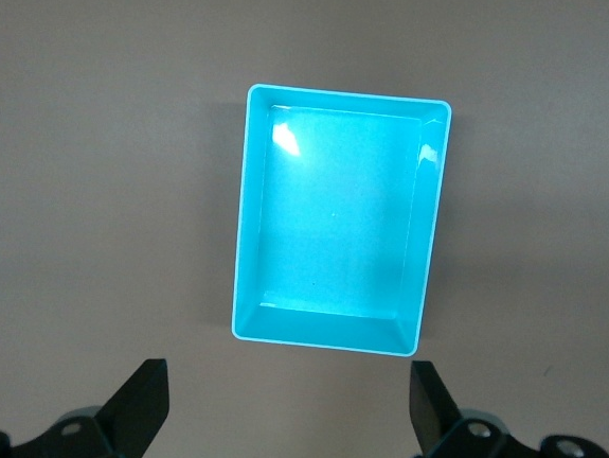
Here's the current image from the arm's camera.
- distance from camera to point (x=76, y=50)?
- 58.9 cm.
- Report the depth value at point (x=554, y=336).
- 61.9 cm.
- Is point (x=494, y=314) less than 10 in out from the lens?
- No.
